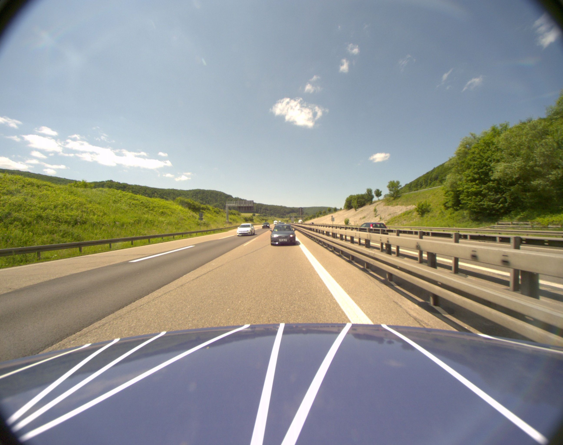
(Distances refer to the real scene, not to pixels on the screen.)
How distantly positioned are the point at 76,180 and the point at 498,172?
50416 mm

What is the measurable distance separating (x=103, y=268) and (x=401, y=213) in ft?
166

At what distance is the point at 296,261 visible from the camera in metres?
8.25

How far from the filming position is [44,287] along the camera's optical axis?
18.9 feet

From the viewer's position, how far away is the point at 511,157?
67.5 feet

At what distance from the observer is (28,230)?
12.6m

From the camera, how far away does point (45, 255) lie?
11.3 meters

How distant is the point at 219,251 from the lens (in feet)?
39.2

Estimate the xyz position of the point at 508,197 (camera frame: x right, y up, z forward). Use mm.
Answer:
(22937, 2782, 20039)

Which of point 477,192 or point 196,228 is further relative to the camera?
point 196,228

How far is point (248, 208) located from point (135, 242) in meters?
50.4

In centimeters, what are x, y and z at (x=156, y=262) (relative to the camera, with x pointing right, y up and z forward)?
(-573, -172, 902)

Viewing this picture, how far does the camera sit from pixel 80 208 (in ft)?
60.4

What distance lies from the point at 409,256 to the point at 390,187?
6905 cm

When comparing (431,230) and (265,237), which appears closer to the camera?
(265,237)

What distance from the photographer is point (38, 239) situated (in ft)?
41.3

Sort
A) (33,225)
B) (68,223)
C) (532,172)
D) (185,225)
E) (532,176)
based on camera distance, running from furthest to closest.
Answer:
(185,225), (532,172), (532,176), (68,223), (33,225)

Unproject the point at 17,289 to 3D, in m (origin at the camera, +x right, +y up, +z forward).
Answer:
(-7.55, -1.85, 5.63)

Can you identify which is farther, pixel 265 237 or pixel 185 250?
pixel 265 237

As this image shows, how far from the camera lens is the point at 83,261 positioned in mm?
10005

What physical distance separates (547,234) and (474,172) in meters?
12.3

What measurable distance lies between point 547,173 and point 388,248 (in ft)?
79.8

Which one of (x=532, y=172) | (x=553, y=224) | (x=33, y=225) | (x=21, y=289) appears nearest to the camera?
(x=21, y=289)
